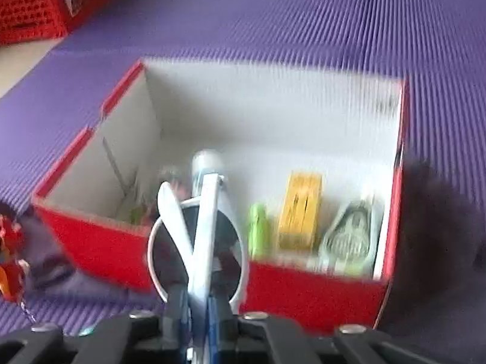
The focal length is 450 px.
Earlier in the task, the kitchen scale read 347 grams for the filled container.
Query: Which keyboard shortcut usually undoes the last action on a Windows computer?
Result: Ctrl+Z
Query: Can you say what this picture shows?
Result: It shows an open box with a white inside and red outside, holding several small items, with part of a gripper in front of it.
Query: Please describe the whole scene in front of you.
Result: An open box with red sides and a white interior sits on a purple ribbed cloth, with a yellow pack and other small items inside. Part of a red crate is visible in the top left corner, and dark fabric lies on the right. Your gripper reaches in from the bottom of the view.
Query: How do the purple ribbed mat at pixel (329,15) and the open red box at pixel (304,292) compare, which is closer to the camera?
Result: the open red box
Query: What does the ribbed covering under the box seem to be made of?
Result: Woven fabric
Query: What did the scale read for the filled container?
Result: The scale read 347 grams.
Query: is the yellow pack at pixel (301,215) thinner than 10 mm across
Result: no
